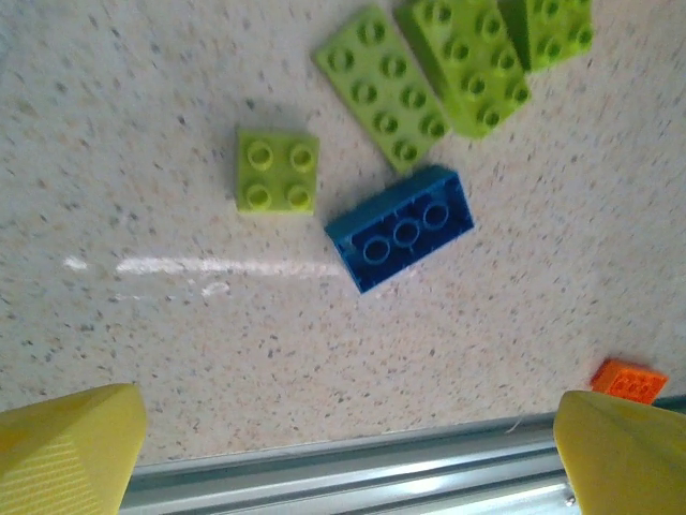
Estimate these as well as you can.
Q: If the gripper fingers can only open to 20 millimeters, is the small lime square brick at pixel column 277, row 172 too wide to fit between them?
Options: Yes | No
A: Yes
Q: When the lone orange brick at pixel column 629, row 381 is moved over to the small lime square brick at pixel column 277, row 172, does it end up farther from the camera or closer to it?
Options: closer | farther
A: closer
Q: Given that the small lime square brick at pixel column 277, row 172 won't move, must the lone orange brick at pixel column 629, row 381 go left or right to reach it?
Options: right | left
A: left
Q: To put the small lime square brick at pixel column 277, row 172 at the lone orange brick at pixel column 629, row 381, which way in the frame must it move? Answer with up or down.
Options: up | down
A: down
Q: Which way across the photo must the blue studded brick at pixel column 399, row 227 be dragged so that it reaches the lone orange brick at pixel column 629, row 381? Answer right or left.
Options: left | right
A: right
Q: Would carrying the blue studded brick at pixel column 399, row 227 to the lone orange brick at pixel column 629, row 381 move it farther from the camera or closer to the camera?
Options: closer | farther
A: farther
Q: Taking the blue studded brick at pixel column 399, row 227 as the starting point, is the lone orange brick at pixel column 629, row 381 up or down in the frame?
Options: up | down
A: down
